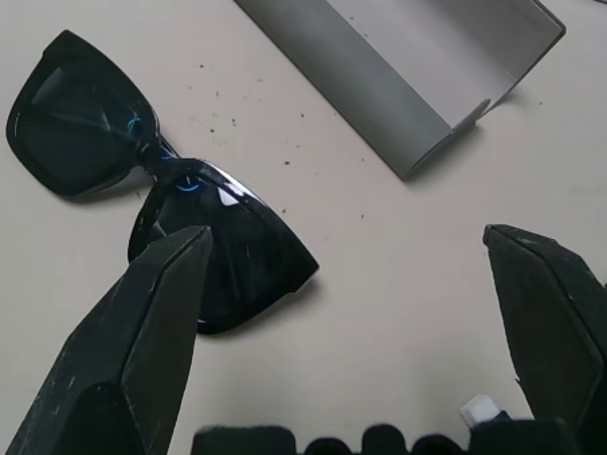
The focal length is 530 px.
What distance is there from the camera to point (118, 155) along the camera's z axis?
0.198m

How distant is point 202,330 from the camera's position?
19.5 centimetres

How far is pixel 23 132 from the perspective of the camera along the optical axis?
0.667 ft

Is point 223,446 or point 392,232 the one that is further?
point 392,232

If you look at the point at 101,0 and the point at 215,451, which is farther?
the point at 101,0

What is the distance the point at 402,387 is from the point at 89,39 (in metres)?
0.198

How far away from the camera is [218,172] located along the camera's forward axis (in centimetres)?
19.9

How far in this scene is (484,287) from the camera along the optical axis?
233mm

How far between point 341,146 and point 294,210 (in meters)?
0.040

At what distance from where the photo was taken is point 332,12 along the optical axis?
0.769 feet

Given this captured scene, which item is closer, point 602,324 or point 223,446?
point 223,446

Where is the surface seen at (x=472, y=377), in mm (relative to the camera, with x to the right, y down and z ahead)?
(67, 60, 217)

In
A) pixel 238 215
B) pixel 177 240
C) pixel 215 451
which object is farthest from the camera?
pixel 238 215

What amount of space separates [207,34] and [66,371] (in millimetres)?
204

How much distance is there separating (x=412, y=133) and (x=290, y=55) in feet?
0.237

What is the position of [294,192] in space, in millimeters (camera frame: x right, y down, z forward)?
(-4, -15, 227)

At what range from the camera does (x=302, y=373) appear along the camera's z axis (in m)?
0.201

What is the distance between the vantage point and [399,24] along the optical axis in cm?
27.5

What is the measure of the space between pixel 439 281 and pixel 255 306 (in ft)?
0.271

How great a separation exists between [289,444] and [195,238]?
61 mm

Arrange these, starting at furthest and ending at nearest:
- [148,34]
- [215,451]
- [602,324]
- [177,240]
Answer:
[148,34] > [177,240] > [602,324] > [215,451]

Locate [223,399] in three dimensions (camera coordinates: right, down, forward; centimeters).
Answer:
(-2.8, 6.0, 19.0)

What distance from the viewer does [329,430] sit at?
196 millimetres
